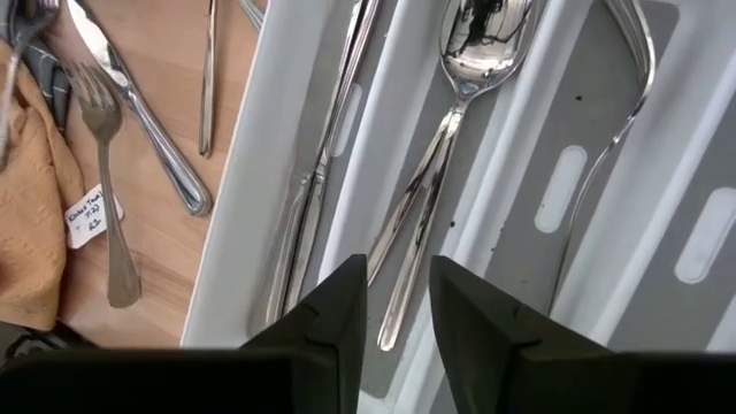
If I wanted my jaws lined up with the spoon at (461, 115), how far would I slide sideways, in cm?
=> For the spoon at (461, 115): 3.9cm to the right.
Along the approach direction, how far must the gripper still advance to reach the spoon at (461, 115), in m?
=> The spoon at (461, 115) is 0.101m ahead.
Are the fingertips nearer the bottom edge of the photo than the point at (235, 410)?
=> No.
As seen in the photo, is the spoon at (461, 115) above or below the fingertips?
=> In the photo, the spoon at (461, 115) is above the fingertips.
